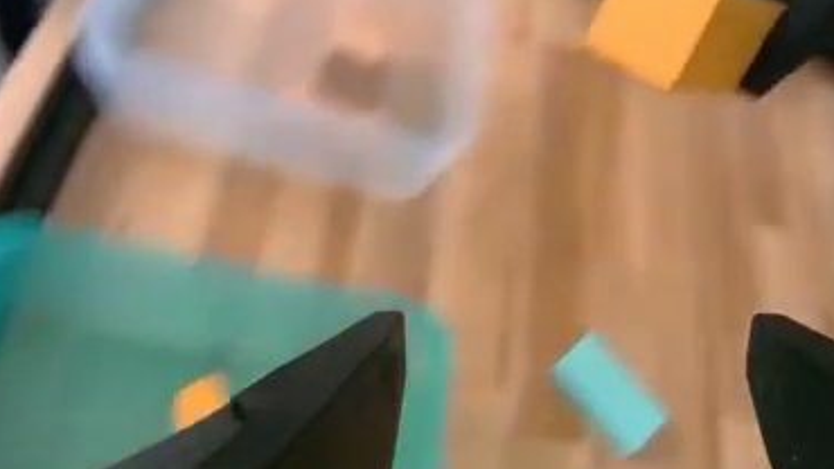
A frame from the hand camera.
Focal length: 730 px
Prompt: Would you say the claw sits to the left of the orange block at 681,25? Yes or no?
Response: yes

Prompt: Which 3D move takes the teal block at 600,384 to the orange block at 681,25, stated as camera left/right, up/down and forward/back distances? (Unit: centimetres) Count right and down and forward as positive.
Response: (0.4, -14.0, -18.1)

